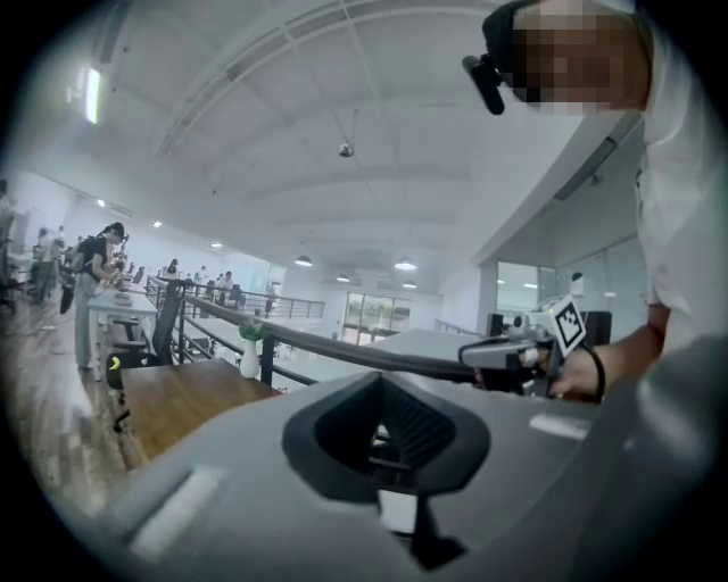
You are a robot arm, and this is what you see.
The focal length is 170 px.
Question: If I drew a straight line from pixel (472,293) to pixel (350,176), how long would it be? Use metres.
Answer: 3.23

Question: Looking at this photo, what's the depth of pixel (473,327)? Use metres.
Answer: 2.70

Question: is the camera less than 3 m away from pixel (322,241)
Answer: no

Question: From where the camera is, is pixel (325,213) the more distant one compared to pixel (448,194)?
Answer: yes

